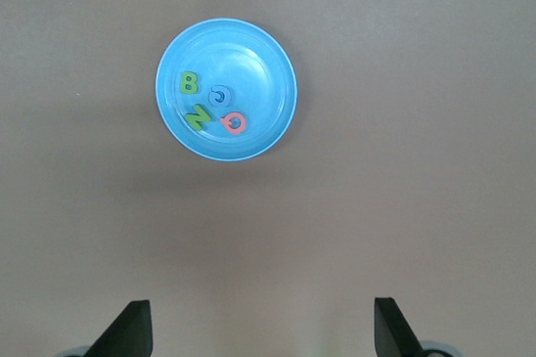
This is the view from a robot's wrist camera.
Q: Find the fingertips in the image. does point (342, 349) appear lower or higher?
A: lower
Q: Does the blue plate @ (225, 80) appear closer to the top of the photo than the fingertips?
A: yes
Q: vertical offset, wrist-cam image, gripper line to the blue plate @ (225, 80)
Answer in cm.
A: up 14.0
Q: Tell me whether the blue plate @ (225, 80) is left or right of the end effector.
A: left
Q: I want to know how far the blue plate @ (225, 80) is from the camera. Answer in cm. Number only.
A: 54.7
